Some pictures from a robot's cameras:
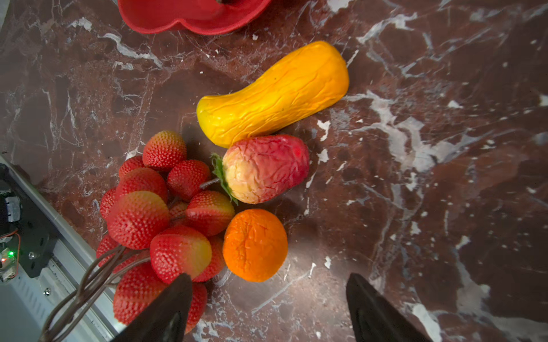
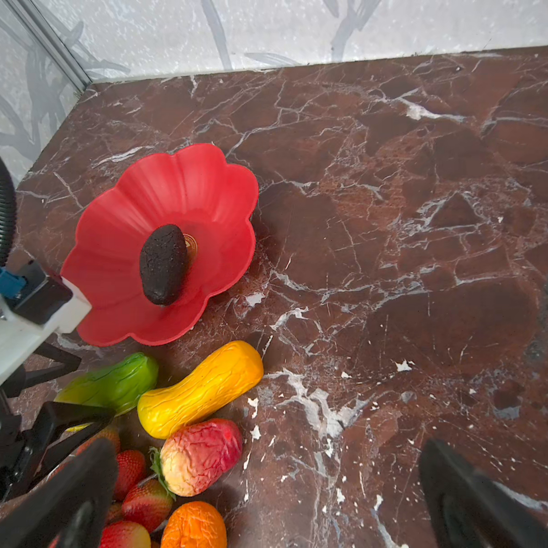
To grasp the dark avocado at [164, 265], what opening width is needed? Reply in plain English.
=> Looks like 56 mm.
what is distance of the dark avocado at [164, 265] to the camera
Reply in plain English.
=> The camera is 341 mm from the dark avocado at [164, 265].
